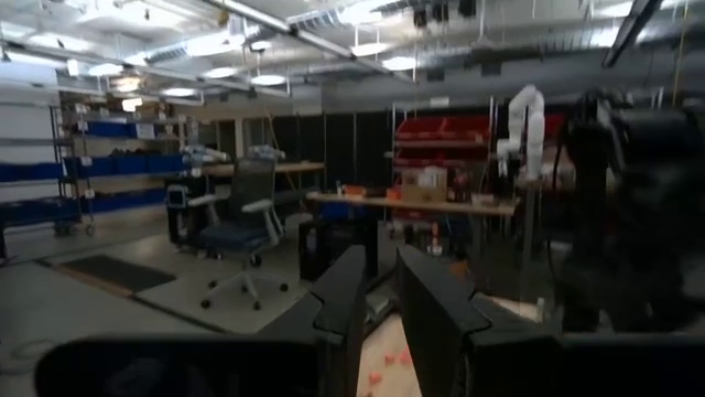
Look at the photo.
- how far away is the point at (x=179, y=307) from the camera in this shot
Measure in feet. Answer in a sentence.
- The point at (x=179, y=307) is at a depth of 8.9 ft.
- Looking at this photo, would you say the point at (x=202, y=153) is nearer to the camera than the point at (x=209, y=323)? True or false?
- false
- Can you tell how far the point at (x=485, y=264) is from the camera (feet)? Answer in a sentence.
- From where the picture was taken, the point at (x=485, y=264) is about 10.4 ft away.
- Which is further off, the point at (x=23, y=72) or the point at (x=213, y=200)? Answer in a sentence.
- Comparing how far the point at (x=23, y=72) and the point at (x=213, y=200) are from the camera, the farther is the point at (x=23, y=72).
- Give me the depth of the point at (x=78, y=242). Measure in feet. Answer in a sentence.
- The picture puts the point at (x=78, y=242) at a depth of 14.8 ft.
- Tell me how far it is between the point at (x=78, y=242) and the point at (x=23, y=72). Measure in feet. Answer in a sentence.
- distance from the point at (x=78, y=242) to the point at (x=23, y=72) is roughly 7.9 ft
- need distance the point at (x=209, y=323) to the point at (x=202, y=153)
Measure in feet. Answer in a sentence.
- The straight-line distance between the point at (x=209, y=323) and the point at (x=202, y=153) is 6.3 ft.
